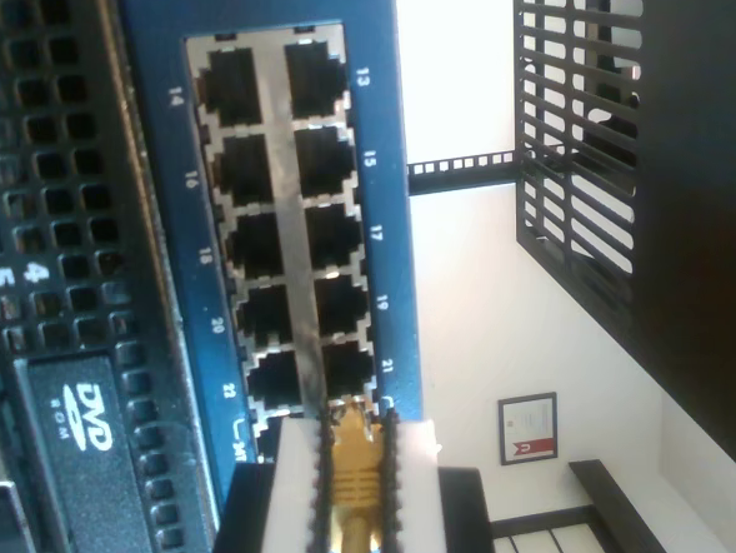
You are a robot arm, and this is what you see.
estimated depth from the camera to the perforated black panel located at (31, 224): 12.0 cm
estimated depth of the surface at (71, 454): 13.5 cm
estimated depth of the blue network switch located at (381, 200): 13.9 cm
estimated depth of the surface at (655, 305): 37.8 cm
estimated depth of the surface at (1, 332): 12.5 cm
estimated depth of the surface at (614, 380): 306.3 cm
